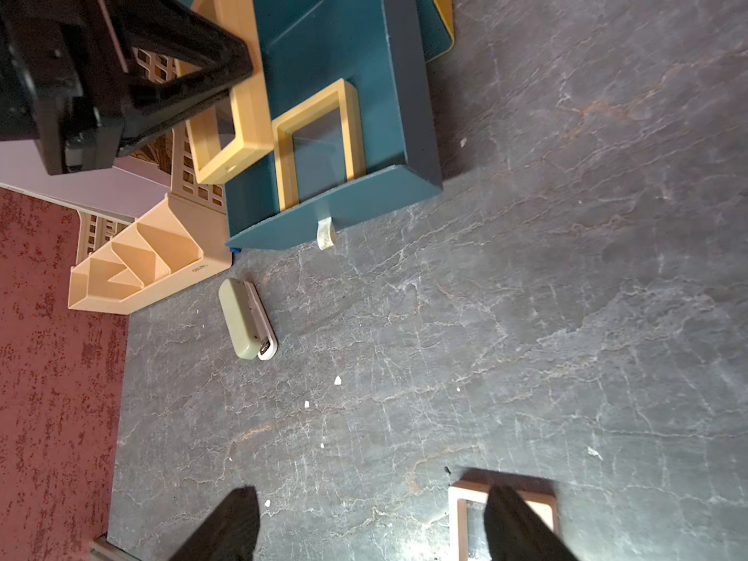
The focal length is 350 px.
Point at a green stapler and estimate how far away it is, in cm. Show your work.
Location: (245, 321)
Endpoints: (226, 326), (265, 314)
Size in the image = sqrt((265 - 226)^2 + (326 - 314)^2) = 41 px
Physical size: about 4.7 cm
Distance from the camera = focal length * physical size / size in the image = 350 * 4.7 / 41 = 40.1 cm
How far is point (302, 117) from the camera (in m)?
0.32
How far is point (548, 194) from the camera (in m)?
0.27
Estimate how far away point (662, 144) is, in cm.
23.1
